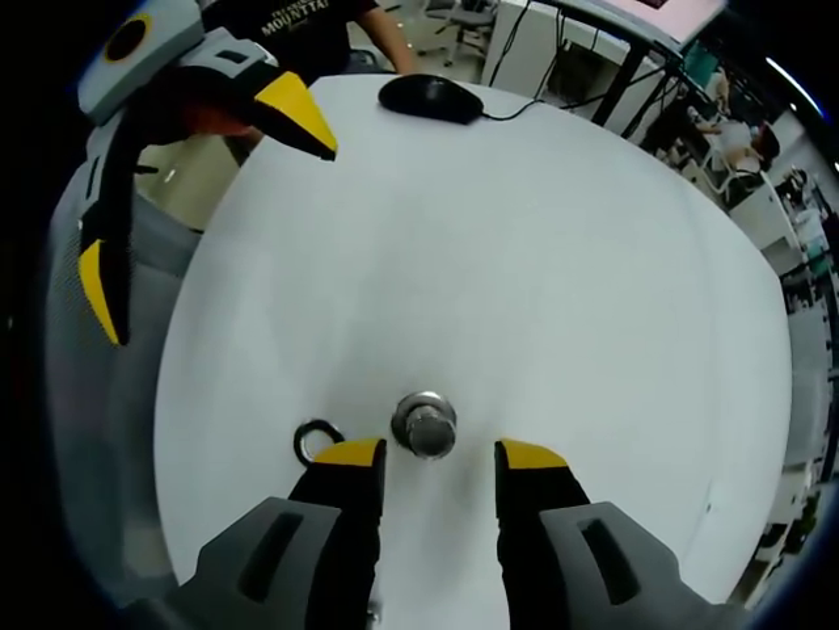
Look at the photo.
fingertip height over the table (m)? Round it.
0.03
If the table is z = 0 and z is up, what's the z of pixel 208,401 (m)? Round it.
0.00
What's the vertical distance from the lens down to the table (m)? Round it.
0.17
